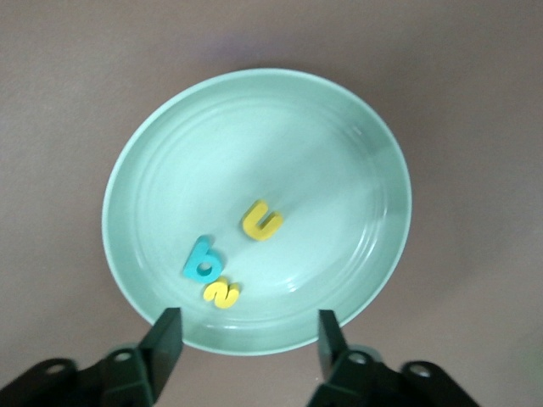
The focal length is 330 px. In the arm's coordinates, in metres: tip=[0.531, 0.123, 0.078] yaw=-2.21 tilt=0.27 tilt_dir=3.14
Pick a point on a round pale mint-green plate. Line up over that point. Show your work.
Round pale mint-green plate: at (283, 137)
Going straight down, the gripper lands at: (239, 253)
Offset right in the image ≈ 0.031 m
Offset up in the image ≈ 0.082 m
Image right, in the arm's axes = (cos(yaw), sin(yaw)) = (cos(-2.21), sin(-2.21)) = (-0.597, -0.803)
Image up, in the arm's axes = (-sin(yaw), cos(yaw)) = (0.803, -0.597)
Move = offset right · image right + offset up · image up = 0.031 · (-0.597, -0.803) + 0.082 · (0.803, -0.597) = (0.047, -0.074) m
Goal = tip + move = (0.531, 0.123) + (0.047, -0.074) = (0.578, 0.049) m
Length of the move = √(0.047² + (-0.074)²) = 0.088 m
Lined up already (within 0.02 m)? 0.088 ≥ 0.02, so no
